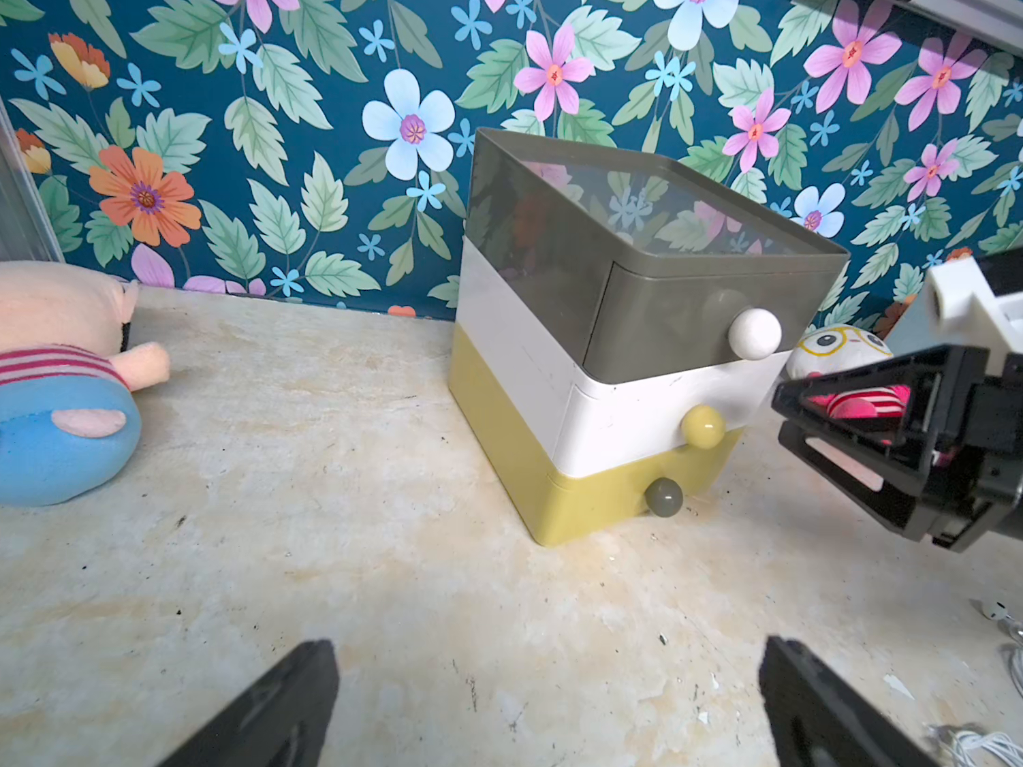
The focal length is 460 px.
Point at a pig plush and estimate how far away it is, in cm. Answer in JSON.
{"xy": [31, 411], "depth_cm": 25.0}
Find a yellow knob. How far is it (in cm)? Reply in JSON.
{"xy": [703, 423], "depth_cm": 30.5}
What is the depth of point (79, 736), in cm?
20.7
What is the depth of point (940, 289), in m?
0.291
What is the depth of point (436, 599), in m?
0.294
